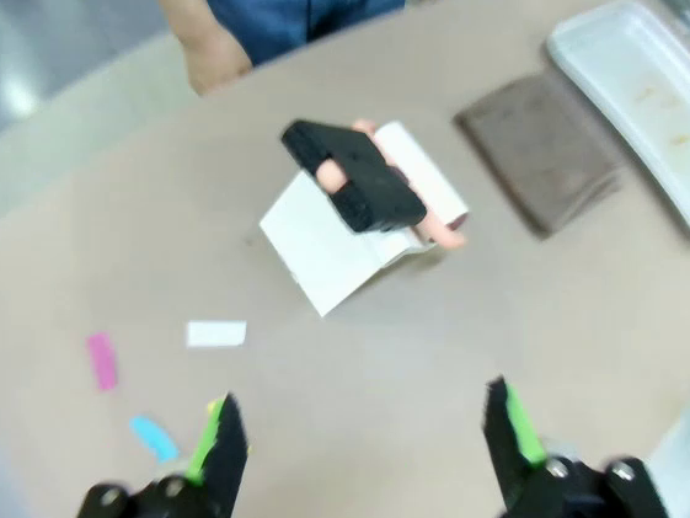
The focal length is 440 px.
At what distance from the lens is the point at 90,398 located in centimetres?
32.8

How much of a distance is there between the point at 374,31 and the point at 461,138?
0.169 meters

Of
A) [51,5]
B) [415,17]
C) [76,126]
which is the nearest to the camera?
[415,17]

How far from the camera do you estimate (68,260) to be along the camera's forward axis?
36.2 cm

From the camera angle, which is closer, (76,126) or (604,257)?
(604,257)

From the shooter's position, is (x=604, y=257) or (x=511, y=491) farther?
(x=604, y=257)

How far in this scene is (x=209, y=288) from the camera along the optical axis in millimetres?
371

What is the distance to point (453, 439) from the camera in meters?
0.356

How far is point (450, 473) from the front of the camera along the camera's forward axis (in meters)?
0.347

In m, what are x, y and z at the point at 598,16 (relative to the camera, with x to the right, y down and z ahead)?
(0.381, -0.367, 0.524)

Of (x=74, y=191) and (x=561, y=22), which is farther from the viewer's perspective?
(x=561, y=22)

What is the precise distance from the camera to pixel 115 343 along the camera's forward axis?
346mm

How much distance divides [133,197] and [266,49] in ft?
0.948

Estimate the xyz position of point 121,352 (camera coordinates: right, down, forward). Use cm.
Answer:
(-19.3, 7.9, 34.4)

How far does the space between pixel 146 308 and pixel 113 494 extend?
303 millimetres

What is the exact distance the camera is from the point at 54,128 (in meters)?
1.274

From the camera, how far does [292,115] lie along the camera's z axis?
430 mm

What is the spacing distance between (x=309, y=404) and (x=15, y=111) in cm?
165.5

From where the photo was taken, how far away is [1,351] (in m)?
0.326

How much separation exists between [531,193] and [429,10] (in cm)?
27.3

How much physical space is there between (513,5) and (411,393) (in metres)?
0.530

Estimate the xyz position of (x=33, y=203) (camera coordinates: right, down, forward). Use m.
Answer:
(-0.315, -0.059, 0.373)

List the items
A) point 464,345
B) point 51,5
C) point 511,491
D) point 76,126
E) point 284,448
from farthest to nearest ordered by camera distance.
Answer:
point 51,5 > point 76,126 > point 464,345 > point 284,448 > point 511,491
